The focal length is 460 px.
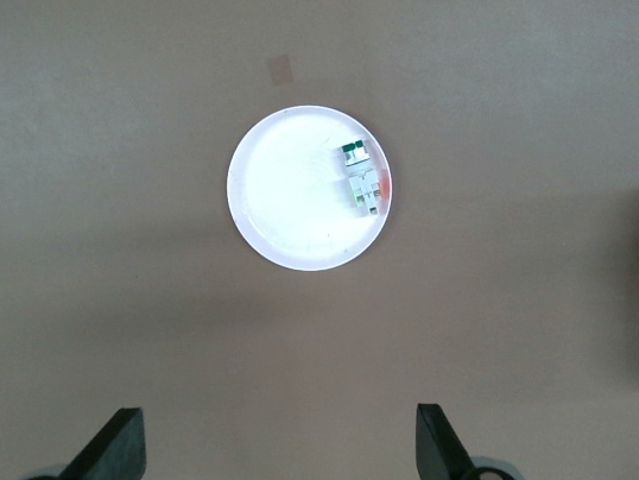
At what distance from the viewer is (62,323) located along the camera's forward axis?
0.578 metres

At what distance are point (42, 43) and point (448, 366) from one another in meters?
0.606

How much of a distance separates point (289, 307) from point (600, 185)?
1.257 ft

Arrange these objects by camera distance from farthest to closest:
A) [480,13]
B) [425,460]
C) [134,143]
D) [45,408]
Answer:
1. [45,408]
2. [134,143]
3. [480,13]
4. [425,460]

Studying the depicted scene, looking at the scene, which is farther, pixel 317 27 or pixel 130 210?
pixel 130 210

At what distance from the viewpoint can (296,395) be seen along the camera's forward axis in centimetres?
58.7

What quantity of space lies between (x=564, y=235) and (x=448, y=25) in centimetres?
27.0

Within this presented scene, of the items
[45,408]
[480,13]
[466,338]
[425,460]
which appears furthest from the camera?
[45,408]

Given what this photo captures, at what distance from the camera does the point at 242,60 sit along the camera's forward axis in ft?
1.651

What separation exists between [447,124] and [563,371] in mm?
336

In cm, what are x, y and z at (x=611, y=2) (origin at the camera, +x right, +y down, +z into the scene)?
(30.2, -24.6, 47.9)

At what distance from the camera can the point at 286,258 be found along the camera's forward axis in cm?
54.1

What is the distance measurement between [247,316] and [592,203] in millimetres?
423

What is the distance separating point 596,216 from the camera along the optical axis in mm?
526

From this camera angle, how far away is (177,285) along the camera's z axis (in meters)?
0.561

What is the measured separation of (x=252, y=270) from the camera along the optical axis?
21.80 inches

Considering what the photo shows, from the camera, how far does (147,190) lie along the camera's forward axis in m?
0.538

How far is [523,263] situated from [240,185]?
13.41 inches

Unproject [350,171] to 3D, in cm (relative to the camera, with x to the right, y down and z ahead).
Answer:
(3.4, -7.3, 49.6)

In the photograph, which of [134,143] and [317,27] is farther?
[134,143]

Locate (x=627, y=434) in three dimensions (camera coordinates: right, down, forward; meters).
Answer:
(0.389, 0.246, 0.582)

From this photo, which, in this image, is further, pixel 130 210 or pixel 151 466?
pixel 151 466

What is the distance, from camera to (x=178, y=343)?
57.8 centimetres
